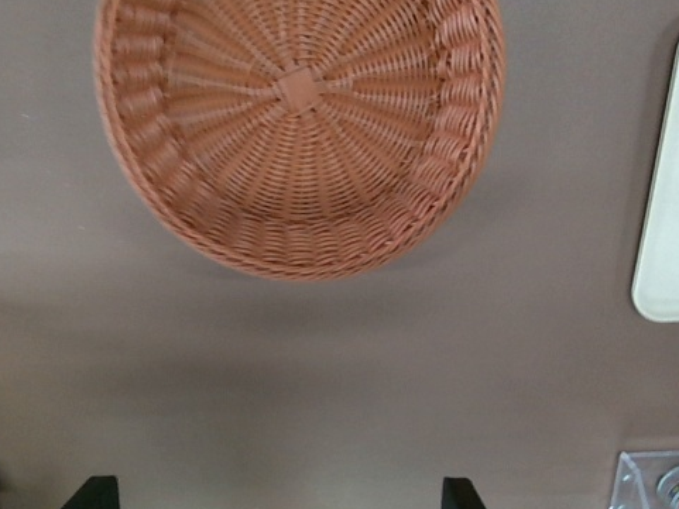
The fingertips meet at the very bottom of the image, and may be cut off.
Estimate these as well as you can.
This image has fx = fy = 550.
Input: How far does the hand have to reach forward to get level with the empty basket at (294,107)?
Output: approx. 303mm
